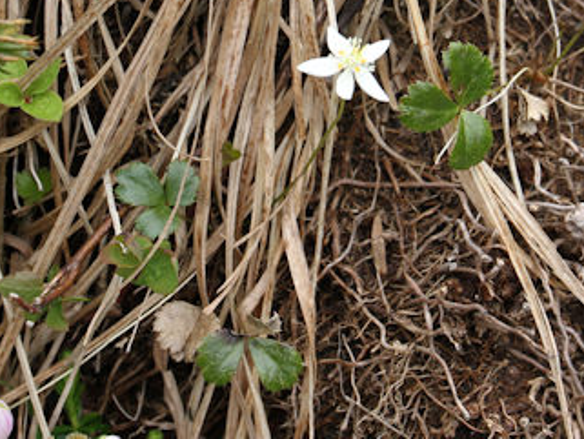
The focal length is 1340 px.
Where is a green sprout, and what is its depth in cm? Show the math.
Pixel: (455, 104)
Edge pixels: (453, 166), (457, 42)
Size in pixels = sqrt((457 - 453)**2 + (166 - 42)**2) = 124 px
Actual size ~ 1.9 cm
Depth = focal length * actual size / size in pixels = 1340 * 1.9 / 124 = 20.5 cm
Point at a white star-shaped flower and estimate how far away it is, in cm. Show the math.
Pixel: (350, 64)
Edge pixels: (302, 62), (386, 93)
Size in pixels = sqrt((386 - 302)**2 + (93 - 62)**2) = 90 px
Actual size ~ 1.3 cm
Depth = focal length * actual size / size in pixels = 1340 * 1.3 / 90 = 19.4 cm
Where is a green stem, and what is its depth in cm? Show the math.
Pixel: (312, 155)
Edge pixels: (273, 210), (344, 101)
Size in pixels = sqrt((344 - 273)**2 + (210 - 101)**2) = 130 px
Actual size ~ 2.0 cm
Depth = focal length * actual size / size in pixels = 1340 * 2.0 / 130 = 20.6 cm
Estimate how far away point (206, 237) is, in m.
0.210
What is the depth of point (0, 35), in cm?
18.5
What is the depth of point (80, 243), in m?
0.215
